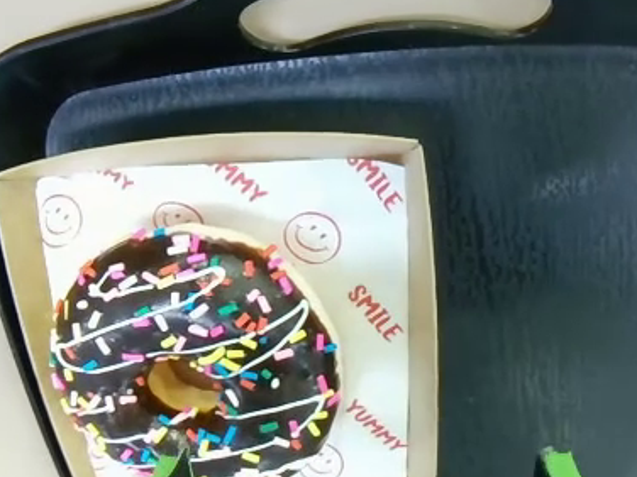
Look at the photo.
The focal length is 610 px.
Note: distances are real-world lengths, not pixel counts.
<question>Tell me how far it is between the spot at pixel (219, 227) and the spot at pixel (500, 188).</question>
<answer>83 mm.</answer>
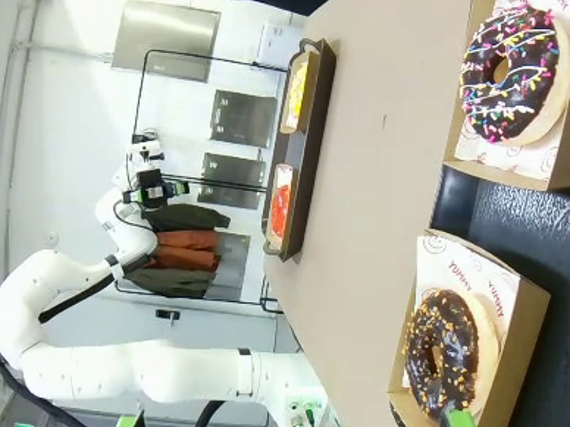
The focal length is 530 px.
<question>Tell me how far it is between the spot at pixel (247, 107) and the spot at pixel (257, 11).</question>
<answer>744 mm.</answer>
